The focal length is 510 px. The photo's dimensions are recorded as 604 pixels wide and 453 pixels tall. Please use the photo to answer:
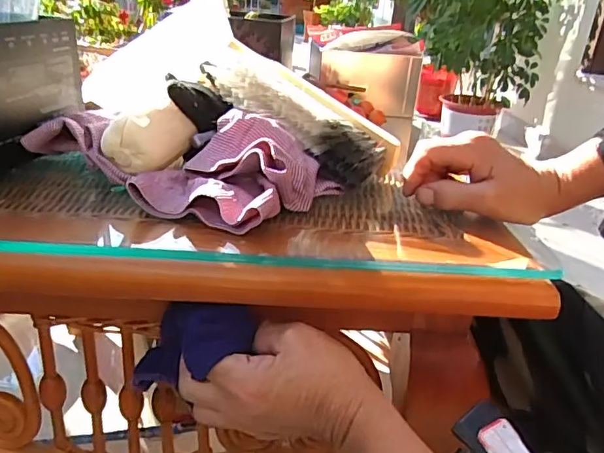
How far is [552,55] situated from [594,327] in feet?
7.428

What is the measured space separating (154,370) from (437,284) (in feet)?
0.669

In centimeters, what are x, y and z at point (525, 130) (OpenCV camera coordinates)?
(111.4, -47.6, 253.3)

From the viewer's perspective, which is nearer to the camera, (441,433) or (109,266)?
(109,266)

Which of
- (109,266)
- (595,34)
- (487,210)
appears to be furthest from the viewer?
(595,34)

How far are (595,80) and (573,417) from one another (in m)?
2.024

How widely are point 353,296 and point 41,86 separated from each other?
0.318 meters

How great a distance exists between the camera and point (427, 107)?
275.2 centimetres

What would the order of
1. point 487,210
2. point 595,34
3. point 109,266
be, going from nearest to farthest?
point 109,266
point 487,210
point 595,34

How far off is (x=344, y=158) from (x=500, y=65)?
2012 mm

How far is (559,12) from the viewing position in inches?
87.84

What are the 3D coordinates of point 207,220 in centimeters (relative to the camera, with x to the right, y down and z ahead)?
(-6.5, -0.4, 35.2)

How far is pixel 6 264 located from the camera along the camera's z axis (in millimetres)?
323

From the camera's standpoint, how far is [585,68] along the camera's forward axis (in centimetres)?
209.9

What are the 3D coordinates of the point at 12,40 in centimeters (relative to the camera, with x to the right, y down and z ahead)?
(-22.2, -14.3, 39.1)

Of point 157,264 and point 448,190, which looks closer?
point 157,264

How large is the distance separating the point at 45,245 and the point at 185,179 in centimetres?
11.9

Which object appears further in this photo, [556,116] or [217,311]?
[556,116]

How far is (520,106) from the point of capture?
249.9cm

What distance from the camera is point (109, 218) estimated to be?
0.362 metres

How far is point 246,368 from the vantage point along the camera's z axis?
313 millimetres

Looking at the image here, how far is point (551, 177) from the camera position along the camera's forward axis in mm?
394

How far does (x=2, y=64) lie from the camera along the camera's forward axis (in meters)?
0.385
